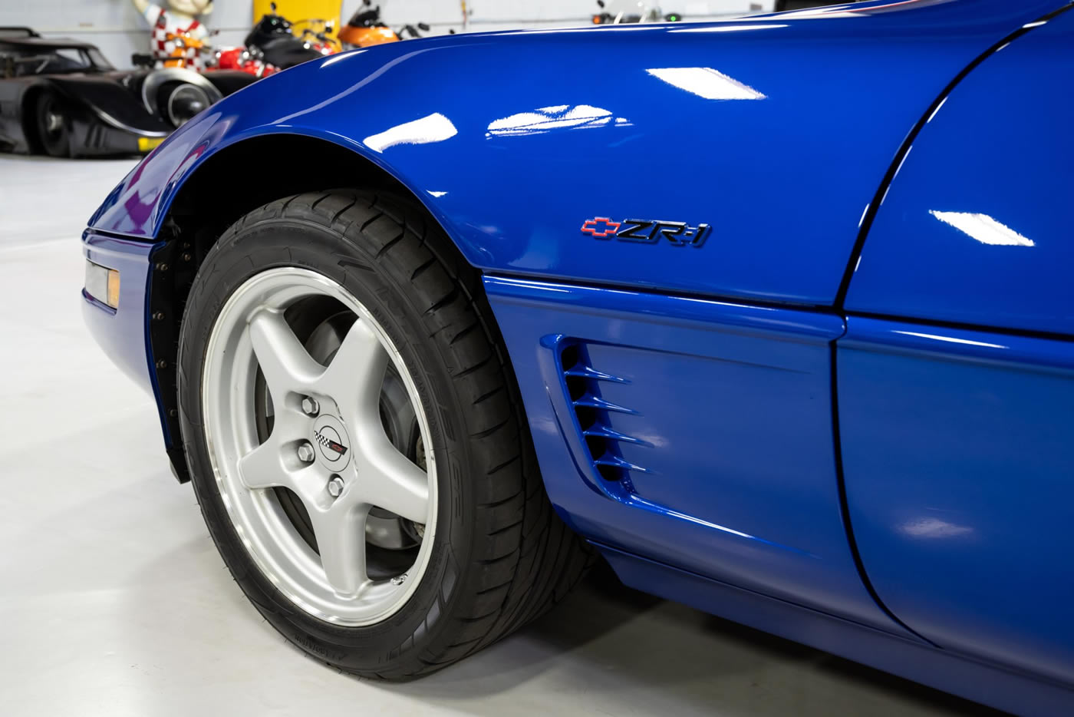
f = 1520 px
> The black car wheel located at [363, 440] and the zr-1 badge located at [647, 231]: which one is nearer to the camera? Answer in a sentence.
Of the black car wheel located at [363, 440] and the zr-1 badge located at [647, 231], nearest the camera position is the zr-1 badge.
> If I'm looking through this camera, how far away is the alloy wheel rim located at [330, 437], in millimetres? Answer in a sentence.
The alloy wheel rim located at [330, 437] is at a depth of 1967mm.
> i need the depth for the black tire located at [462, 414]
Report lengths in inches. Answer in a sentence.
From the lens, the black tire located at [462, 414] is about 69.5in away.
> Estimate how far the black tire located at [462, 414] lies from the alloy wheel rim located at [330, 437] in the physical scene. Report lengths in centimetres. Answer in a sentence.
The 3D distance between the alloy wheel rim located at [330, 437] and the black tire located at [462, 414] comes to 27.3cm.
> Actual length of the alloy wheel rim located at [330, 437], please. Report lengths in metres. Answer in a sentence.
The estimate for the length of the alloy wheel rim located at [330, 437] is 0.479m.
